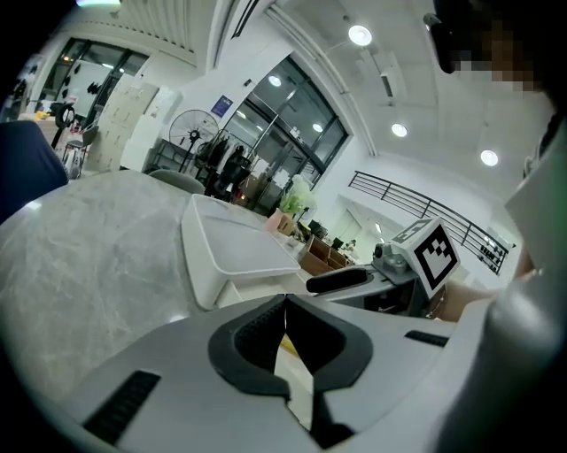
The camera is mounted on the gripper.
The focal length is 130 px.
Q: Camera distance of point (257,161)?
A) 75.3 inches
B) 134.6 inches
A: B) 134.6 inches
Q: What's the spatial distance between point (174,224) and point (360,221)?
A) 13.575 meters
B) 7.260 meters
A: B) 7.260 meters
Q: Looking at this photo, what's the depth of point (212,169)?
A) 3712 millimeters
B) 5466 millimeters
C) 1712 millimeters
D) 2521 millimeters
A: D) 2521 millimeters
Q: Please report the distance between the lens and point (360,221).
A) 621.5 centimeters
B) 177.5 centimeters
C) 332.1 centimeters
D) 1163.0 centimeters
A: A) 621.5 centimeters
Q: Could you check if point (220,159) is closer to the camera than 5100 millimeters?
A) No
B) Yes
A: B) Yes
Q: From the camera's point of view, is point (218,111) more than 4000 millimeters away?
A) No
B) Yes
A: A) No
